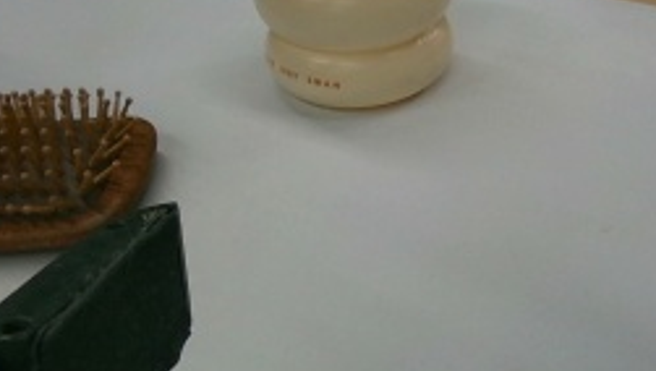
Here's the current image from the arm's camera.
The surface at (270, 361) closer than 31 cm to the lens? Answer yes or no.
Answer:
Yes
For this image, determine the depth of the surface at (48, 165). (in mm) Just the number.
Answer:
241
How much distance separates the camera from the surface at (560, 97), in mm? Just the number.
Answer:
288
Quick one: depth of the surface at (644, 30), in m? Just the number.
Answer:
0.334
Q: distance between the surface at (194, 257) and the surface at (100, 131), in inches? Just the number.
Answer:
3.0
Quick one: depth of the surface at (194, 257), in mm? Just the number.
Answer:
231
